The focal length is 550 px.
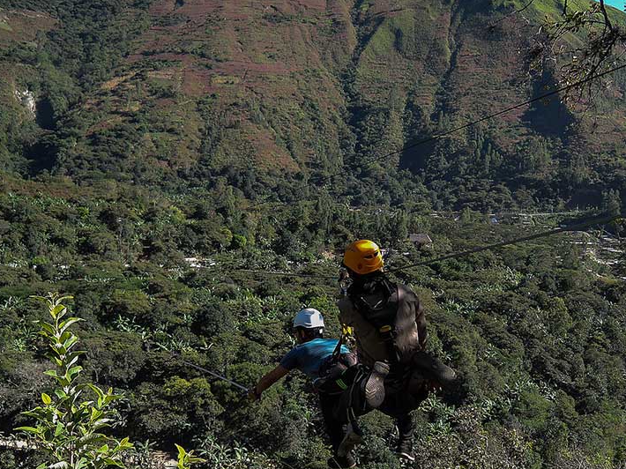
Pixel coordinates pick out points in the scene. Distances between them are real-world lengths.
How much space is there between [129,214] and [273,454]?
38.5 metres

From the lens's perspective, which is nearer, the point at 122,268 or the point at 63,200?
the point at 122,268

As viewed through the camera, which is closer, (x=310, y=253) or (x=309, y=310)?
(x=309, y=310)

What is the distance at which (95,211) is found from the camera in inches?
2102

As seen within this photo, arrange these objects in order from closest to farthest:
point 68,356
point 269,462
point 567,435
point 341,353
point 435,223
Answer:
point 68,356 < point 341,353 < point 269,462 < point 567,435 < point 435,223

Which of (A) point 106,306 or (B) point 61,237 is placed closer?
(A) point 106,306

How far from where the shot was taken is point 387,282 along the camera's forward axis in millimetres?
3024

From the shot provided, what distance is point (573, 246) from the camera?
195 feet

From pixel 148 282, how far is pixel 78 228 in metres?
12.8

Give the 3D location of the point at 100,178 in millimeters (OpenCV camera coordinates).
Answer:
(-30479, -7930, 80993)

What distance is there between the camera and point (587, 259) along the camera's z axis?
56.4 m

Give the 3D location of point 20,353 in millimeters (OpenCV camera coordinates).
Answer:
(-13399, 5516, 25464)

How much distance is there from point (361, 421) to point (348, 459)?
19.6 metres

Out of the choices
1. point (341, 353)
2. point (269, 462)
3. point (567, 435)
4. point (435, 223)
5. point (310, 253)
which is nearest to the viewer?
point (341, 353)

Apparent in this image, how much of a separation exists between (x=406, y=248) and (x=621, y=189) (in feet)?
138

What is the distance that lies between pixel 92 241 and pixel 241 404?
3025 cm

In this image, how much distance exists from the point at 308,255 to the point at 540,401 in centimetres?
2796

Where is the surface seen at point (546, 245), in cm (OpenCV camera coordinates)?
(2775, 135, 6452)

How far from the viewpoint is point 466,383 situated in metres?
27.3

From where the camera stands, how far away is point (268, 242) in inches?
2168

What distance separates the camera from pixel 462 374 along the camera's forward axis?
27.7 metres

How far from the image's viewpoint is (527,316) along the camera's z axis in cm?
3943

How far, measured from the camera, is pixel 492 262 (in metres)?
56.5
